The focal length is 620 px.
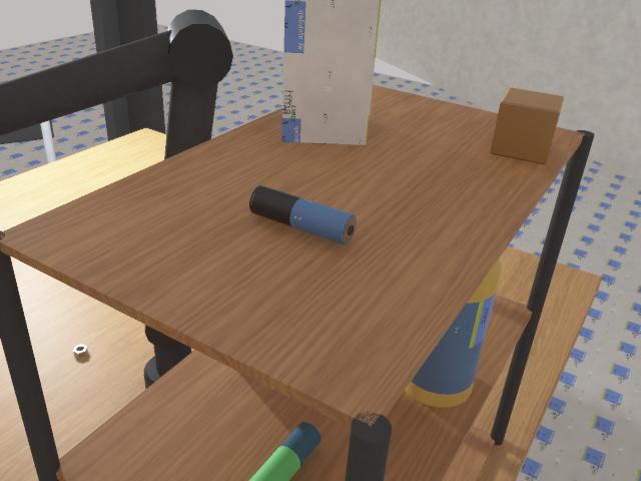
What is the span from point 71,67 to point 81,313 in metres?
0.456

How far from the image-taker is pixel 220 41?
55.9 cm

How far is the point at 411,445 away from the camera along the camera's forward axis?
0.482 meters

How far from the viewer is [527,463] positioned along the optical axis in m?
1.835

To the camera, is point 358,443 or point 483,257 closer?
point 358,443

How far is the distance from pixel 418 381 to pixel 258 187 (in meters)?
0.234

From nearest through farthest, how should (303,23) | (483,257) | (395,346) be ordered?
(395,346) → (483,257) → (303,23)

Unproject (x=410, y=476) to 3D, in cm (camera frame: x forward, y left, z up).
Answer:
(45.7, -6.6, -17.4)

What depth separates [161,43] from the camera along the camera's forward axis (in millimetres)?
565

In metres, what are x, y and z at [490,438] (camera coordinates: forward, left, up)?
(0.743, -0.204, -0.238)

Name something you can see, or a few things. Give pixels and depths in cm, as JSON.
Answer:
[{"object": "block", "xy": [526, 125], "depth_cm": 47.2}, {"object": "battery", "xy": [303, 214], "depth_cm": 36.0}]

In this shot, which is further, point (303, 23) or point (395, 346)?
point (303, 23)

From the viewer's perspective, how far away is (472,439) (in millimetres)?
740

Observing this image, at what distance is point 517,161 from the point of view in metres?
0.483

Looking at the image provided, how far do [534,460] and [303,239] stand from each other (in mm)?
1747

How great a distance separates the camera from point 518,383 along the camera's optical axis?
27.20 inches

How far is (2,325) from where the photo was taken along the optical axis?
1.211ft

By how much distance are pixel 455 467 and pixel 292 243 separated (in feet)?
1.513
